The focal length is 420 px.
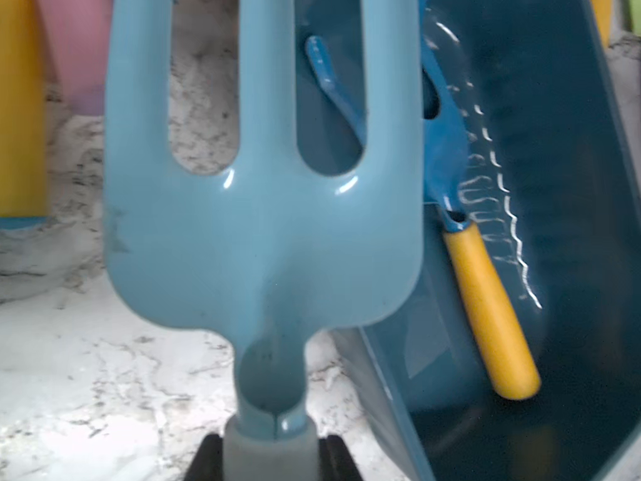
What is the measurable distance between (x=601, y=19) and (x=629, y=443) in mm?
220

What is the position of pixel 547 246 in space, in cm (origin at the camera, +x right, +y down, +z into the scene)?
(12.7, 0.2, 26.2)

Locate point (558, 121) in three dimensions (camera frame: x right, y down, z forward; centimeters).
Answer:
(12.2, -5.9, 23.7)

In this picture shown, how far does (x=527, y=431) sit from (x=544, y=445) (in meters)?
0.011

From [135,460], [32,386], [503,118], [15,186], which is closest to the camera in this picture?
[15,186]

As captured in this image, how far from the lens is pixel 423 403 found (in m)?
0.249

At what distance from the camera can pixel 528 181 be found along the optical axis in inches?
10.20

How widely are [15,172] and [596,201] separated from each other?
26.7cm

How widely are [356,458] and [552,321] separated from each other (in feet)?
0.445

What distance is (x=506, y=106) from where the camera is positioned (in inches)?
9.72

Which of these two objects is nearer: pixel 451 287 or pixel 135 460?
pixel 135 460

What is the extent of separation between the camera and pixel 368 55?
0.083m

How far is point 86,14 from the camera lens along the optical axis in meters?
0.123

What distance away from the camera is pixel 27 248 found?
0.496ft

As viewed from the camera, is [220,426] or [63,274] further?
[220,426]

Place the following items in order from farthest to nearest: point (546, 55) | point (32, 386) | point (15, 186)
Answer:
point (546, 55) → point (32, 386) → point (15, 186)

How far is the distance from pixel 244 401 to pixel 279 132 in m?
0.047

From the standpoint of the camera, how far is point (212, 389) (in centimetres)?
19.3

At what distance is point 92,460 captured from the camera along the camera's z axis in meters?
0.169

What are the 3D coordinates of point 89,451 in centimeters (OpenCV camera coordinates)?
(-9.8, 8.3, 16.8)

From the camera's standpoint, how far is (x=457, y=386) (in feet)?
0.850

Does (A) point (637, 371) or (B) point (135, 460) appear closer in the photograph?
(B) point (135, 460)

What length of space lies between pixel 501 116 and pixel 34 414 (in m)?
0.269
